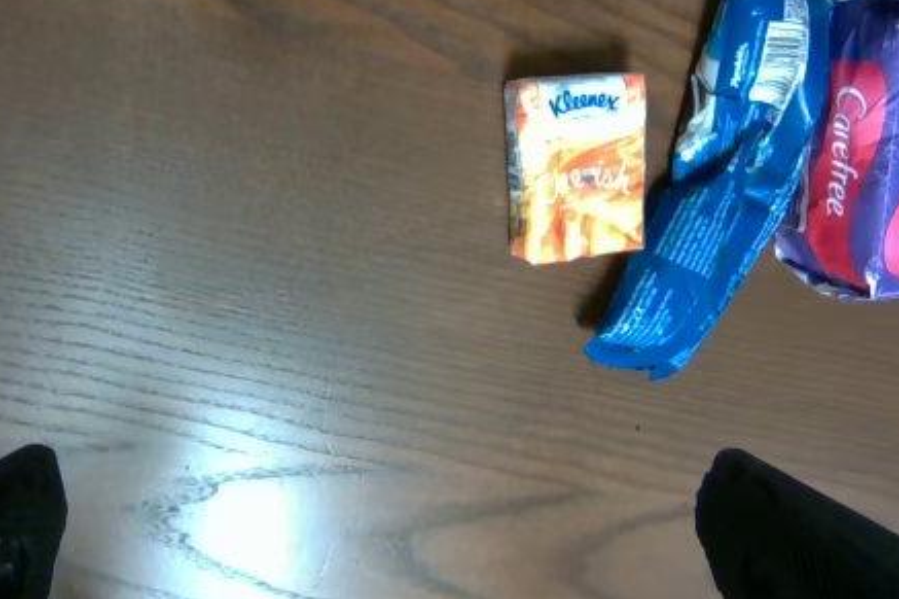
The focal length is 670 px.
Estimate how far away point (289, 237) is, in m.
0.280
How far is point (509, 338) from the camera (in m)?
0.310
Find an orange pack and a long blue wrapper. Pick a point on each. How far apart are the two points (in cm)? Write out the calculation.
Orange pack: pixel (574, 116), depth ≈ 25.9 cm
Long blue wrapper: pixel (764, 68), depth ≈ 26.8 cm
Offset in the image plane ≈ 8.3 cm
Depth offset = 26.8 - 25.9 = 0.9 cm
Total distance = sqrt(offset in the image plane^2 + depth offset^2) = sqrt(8.3^2 + 0.9^2) = 8.3 cm
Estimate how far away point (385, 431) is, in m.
0.309
